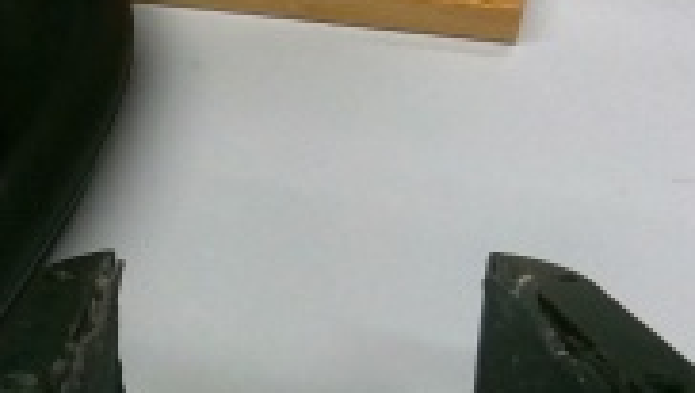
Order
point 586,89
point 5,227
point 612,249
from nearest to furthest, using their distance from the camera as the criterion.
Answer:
point 5,227 → point 612,249 → point 586,89

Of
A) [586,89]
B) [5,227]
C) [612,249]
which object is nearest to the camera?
[5,227]

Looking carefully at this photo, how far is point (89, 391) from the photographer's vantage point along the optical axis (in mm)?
77

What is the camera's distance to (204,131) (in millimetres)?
186

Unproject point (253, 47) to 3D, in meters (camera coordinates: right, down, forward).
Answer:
(-0.023, -0.036, 0.205)

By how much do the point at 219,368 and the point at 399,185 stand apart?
0.06 meters

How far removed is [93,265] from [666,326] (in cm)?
10.4

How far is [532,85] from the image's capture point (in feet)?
0.63

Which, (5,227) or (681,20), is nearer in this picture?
(5,227)

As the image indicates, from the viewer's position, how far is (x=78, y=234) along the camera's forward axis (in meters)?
0.17

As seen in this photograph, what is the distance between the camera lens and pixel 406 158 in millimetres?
180

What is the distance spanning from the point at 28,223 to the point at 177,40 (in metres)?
0.08

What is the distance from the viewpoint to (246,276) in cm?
16.1

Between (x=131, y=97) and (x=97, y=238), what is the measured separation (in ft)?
0.14

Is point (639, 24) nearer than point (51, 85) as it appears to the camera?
No

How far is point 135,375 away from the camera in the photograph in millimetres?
146

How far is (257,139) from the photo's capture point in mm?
185

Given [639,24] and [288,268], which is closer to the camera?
[288,268]

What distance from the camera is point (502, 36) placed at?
0.20 m

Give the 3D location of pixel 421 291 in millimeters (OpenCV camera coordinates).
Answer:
(13, 18, 158)

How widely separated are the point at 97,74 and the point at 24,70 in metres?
0.02

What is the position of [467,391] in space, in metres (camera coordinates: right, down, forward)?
(0.020, 0.034, 0.145)
